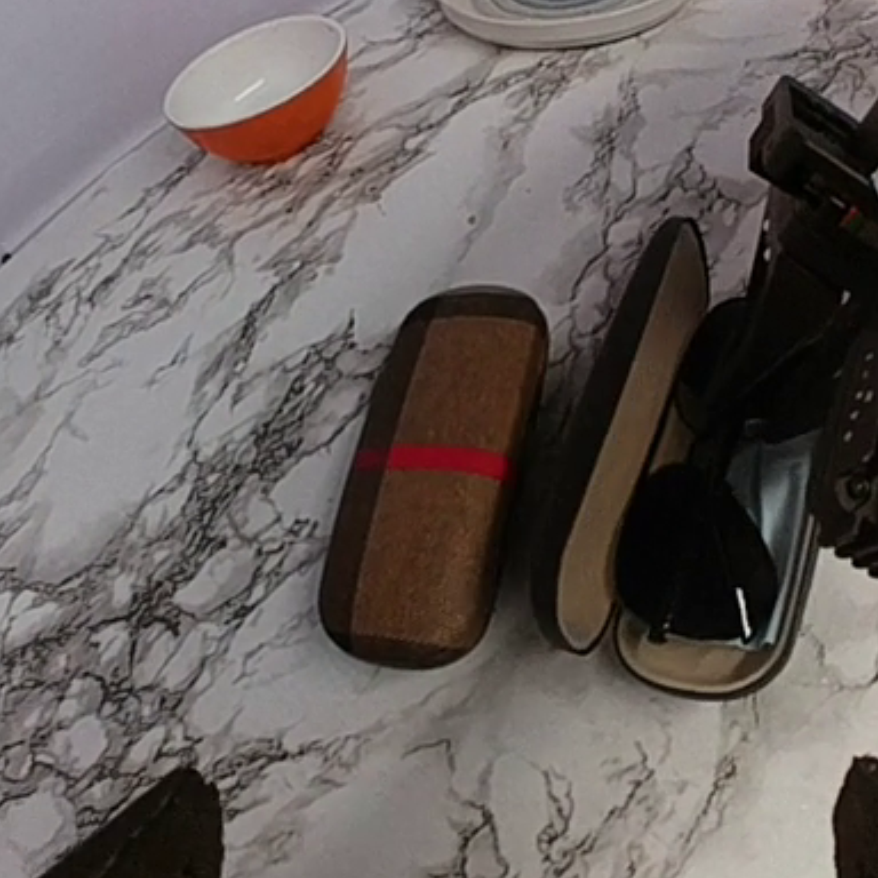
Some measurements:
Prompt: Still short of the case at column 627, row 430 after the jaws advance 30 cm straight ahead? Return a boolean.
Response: false

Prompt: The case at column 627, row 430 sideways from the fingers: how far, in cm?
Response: 3.2 right

